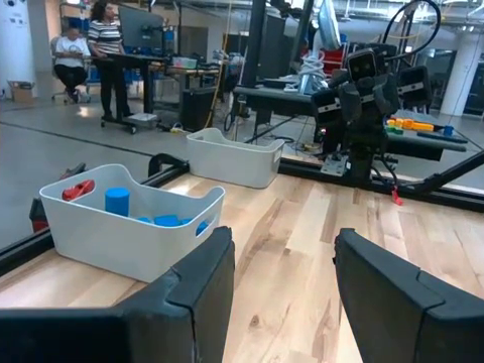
From the wrist camera view, how far is the short blue block at column 117, row 195 from the fingertips? Give it in centimetres. 37.8 cm
